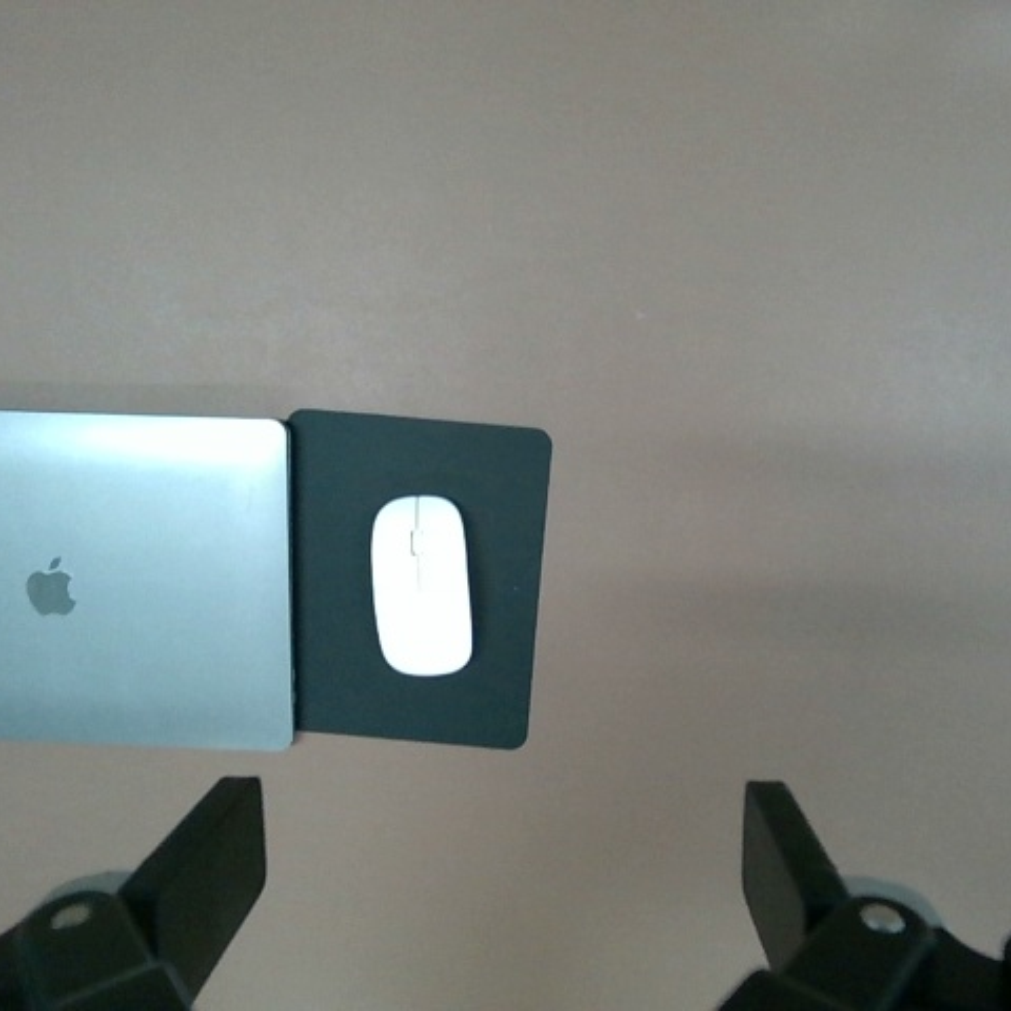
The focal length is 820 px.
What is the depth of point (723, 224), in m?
0.483
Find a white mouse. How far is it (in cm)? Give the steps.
Position in the image: (418, 548)
Endpoints: (414, 495), (427, 674)
Apparent size = √((427 - 414)² + (674 - 495)²) = 179 px
Real size ≈ 11.2 cm
Distance from the camera = focal length · real size / apparent size = 820 · 11.2 / 179 = 51.3 cm
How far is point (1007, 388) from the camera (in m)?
0.496
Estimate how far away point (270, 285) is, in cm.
48.9
